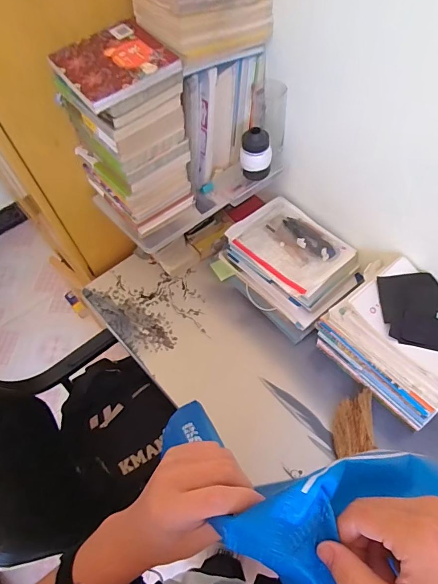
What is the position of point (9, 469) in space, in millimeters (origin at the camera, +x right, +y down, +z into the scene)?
(-429, 368, 744)

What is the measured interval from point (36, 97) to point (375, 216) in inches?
29.31

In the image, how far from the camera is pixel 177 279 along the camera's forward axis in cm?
105.6

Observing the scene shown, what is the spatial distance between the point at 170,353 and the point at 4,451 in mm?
418

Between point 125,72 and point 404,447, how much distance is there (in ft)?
2.91

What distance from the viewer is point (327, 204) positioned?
96.3 cm

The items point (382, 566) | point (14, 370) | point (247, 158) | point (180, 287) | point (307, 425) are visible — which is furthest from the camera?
point (14, 370)

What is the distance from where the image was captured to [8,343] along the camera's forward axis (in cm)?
191.5

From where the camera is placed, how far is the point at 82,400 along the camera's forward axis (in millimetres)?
1082

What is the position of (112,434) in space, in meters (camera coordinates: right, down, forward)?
(-0.314, 0.426, 1.075)

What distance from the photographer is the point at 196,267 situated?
1065 millimetres

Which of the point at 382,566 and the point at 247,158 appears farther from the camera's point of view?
the point at 247,158

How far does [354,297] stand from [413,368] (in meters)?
0.18

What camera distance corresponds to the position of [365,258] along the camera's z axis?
0.94 metres

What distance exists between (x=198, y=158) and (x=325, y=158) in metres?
0.29

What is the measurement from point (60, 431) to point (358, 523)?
101.5 centimetres

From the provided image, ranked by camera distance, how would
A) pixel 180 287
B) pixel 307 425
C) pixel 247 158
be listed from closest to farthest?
pixel 307 425 → pixel 247 158 → pixel 180 287

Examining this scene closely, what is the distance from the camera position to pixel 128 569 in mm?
281

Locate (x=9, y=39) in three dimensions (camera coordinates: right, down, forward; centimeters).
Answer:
(-35.0, -41.1, 76.3)

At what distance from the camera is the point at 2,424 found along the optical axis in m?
0.86

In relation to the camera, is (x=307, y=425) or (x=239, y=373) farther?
(x=239, y=373)

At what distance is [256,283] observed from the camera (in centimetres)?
97.2

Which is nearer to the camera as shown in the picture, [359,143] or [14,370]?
[359,143]
